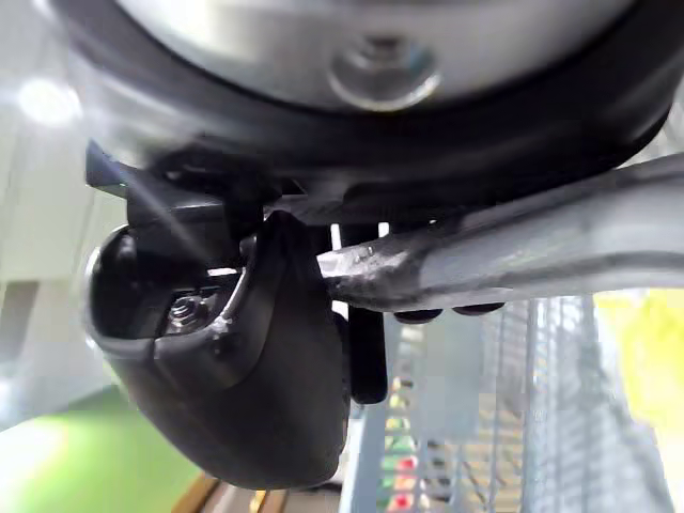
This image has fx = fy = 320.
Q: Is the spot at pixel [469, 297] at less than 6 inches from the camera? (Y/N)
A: Y
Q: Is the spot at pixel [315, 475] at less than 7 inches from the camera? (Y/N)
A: Y
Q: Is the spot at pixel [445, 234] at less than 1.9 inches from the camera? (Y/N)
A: N
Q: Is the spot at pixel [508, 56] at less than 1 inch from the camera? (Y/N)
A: N
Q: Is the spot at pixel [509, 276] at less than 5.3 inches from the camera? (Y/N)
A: Y
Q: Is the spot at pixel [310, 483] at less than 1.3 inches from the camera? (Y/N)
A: N
